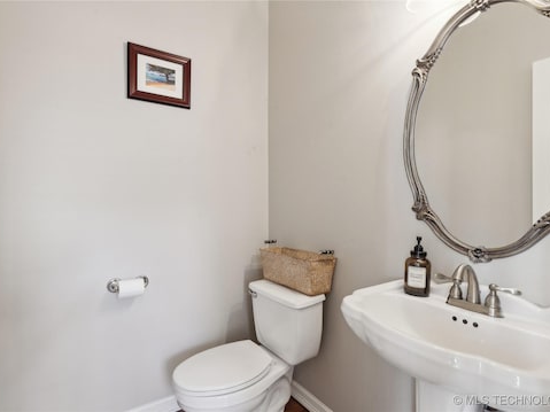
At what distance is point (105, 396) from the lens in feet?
4.80

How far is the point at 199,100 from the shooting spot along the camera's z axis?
1703mm

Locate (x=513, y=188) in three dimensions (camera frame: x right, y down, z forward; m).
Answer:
(0.75, -0.05, 1.00)

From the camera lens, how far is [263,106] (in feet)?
6.44

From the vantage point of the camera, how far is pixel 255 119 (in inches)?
76.2

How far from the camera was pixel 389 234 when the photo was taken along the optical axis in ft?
4.32

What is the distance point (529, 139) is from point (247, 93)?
1.42 m

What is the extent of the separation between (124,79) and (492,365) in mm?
1741

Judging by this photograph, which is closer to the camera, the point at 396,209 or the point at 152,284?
the point at 396,209

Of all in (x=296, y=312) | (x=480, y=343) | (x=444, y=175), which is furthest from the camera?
(x=296, y=312)

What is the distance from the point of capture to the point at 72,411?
1381 mm

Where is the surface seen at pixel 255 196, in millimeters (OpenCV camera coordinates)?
(-130, -59, 1947)

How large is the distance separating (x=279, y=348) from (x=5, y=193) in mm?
1414

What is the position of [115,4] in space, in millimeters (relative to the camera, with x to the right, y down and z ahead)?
(-774, -977, 1429)

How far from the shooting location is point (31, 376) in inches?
50.3

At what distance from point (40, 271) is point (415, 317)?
1.54 m

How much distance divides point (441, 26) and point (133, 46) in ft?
4.45

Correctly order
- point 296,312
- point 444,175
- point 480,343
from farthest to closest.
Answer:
point 296,312, point 444,175, point 480,343

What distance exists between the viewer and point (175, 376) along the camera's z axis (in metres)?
1.33

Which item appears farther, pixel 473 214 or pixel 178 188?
pixel 178 188

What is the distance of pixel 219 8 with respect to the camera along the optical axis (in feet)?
5.80

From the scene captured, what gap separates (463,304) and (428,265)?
0.53ft
